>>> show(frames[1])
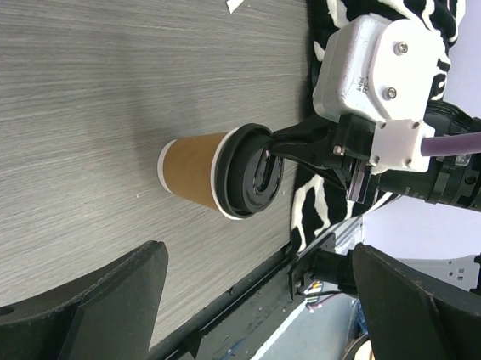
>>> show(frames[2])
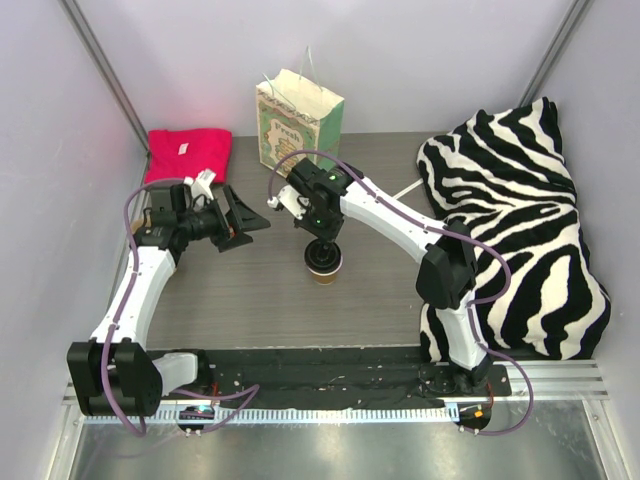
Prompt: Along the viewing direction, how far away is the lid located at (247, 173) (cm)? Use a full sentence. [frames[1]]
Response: Relative to the camera, the lid located at (247, 173) sits at a depth of 28.2 centimeters.

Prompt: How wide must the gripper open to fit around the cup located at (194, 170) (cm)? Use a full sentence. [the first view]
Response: For the cup located at (194, 170), the width is 8.0 centimeters.

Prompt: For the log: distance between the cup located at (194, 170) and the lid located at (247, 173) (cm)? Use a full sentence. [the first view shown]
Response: The distance from the cup located at (194, 170) to the lid located at (247, 173) is 5.4 centimeters.

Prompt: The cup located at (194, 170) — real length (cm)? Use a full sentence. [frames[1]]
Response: The longest side of the cup located at (194, 170) is approximately 12.8 centimeters.

